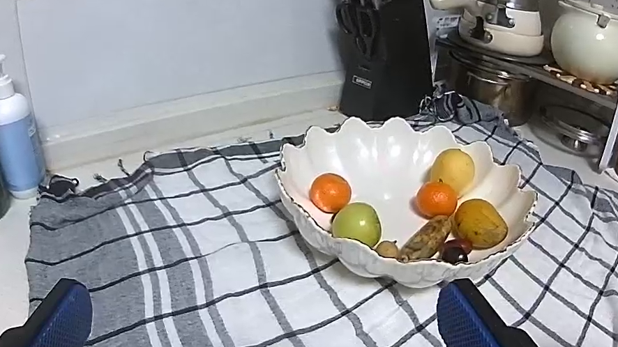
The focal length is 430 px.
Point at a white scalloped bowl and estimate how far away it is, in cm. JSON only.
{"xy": [383, 163], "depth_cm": 54.0}
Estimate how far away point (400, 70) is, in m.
0.672
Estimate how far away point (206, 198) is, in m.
0.514
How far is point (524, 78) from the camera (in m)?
0.671
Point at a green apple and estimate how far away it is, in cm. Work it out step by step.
Location: (356, 223)
Opposite edges: (335, 215), (381, 229)
Size in the image = sqrt((381 - 335)^2 + (229 - 215)^2) = 48 px
True size ≈ 4.7 cm
Depth = focal length * true size / size in the image = 430 * 4.7 / 48 = 42.1 cm
